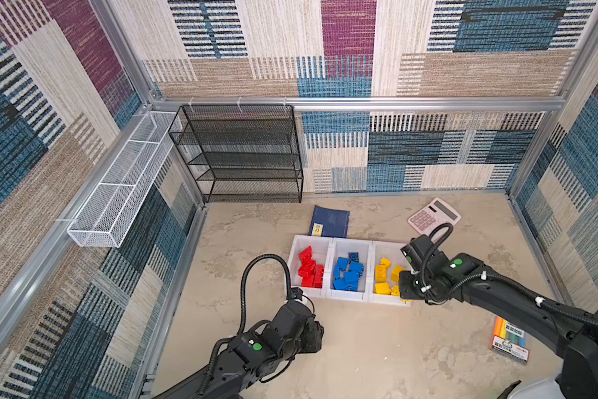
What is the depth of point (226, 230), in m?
1.14
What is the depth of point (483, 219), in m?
1.15
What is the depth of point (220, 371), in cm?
53.1
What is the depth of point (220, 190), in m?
1.23
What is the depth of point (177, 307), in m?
0.97
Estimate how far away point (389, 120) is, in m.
1.04
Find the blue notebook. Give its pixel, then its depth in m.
(325, 222), 1.137 m
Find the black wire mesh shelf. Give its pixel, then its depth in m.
(233, 153), 1.118 m
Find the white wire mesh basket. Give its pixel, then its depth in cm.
(142, 156), 85.2 cm
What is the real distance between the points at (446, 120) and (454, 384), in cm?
76.7
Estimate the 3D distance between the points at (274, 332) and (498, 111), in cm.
92.2
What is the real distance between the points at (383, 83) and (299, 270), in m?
0.59
